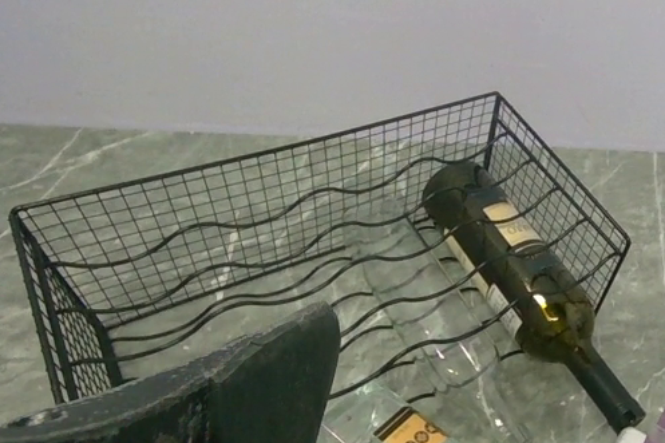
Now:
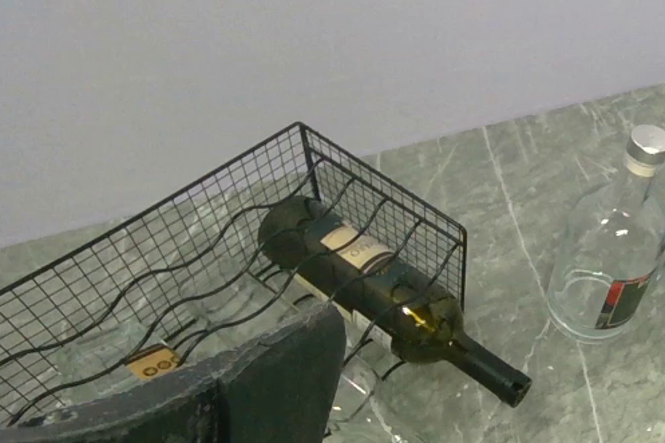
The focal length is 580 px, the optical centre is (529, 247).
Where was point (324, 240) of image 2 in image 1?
[486, 209]
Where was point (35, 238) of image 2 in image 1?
[237, 133]
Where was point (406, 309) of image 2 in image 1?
[541, 301]
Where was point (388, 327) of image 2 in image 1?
[520, 312]
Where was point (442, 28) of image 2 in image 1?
[651, 44]
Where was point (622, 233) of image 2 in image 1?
out of view
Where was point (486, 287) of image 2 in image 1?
[617, 307]
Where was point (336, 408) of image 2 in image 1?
[444, 373]
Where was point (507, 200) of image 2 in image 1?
[660, 229]
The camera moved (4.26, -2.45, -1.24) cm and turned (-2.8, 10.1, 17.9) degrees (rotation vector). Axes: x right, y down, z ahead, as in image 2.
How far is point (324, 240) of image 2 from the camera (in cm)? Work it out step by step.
In image 1: (486, 209)
Lens distortion: small
Corrected for the turn = (486, 209) rotated by (2.8, -10.1, -17.9) degrees = (367, 211)
Shift in x = 367 - 324 = 43 px
Pixels from centre = 367 - 529 = -162 px
Depth = (focal length * move right - pixels from centre * move ahead) / shift = (580 * 4.26 - (-162) * (-1.24)) / 43 = (2470.8 - 200.88) / 43 = 2269.92 / 43 = 52.8 cm
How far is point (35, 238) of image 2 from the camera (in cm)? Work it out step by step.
In image 1: (237, 133)
Lens distortion: too large to triangulate
Estimated depth ~ 58.2 cm
